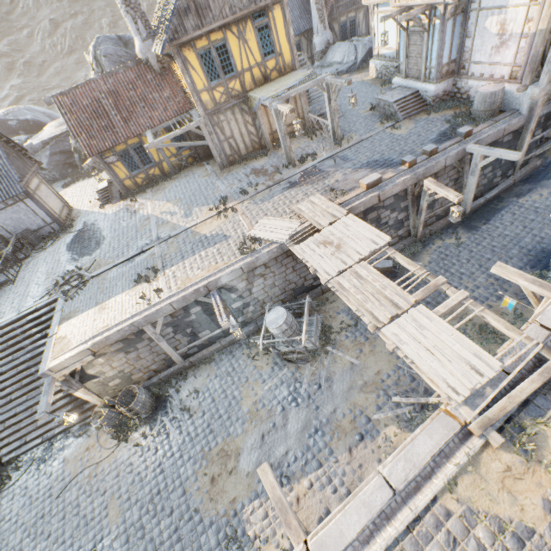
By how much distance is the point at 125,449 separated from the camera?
10273mm

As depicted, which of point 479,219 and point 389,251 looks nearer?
point 389,251

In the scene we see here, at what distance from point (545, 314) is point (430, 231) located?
7316 mm

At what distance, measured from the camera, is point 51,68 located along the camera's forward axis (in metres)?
53.4

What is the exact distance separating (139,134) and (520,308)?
19968 mm

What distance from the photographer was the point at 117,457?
10.2 m

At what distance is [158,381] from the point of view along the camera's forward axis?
455 inches

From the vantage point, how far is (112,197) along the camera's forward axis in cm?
1809

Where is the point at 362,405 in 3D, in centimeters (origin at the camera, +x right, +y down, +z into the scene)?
(284, 424, 895)

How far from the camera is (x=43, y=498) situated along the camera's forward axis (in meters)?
9.97

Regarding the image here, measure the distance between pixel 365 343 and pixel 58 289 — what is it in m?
13.0

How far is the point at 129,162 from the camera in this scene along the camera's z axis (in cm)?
1702

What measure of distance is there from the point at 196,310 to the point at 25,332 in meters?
8.29

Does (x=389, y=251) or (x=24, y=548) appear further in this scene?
(x=24, y=548)

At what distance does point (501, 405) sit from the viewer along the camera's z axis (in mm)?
5109

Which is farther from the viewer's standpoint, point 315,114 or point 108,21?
point 108,21

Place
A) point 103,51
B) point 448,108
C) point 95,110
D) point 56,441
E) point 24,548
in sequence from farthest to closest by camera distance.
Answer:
point 103,51
point 95,110
point 448,108
point 56,441
point 24,548

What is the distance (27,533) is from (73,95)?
20192 millimetres

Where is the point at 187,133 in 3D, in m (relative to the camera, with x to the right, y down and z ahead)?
(-5.44, -8.78, 16.97)

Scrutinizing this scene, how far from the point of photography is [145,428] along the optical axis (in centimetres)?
1061

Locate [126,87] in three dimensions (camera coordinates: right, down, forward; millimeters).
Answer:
(-8625, -10925, 16000)

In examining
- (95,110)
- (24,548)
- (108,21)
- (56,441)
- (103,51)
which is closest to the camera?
(24,548)

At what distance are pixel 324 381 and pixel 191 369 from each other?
5.67 m
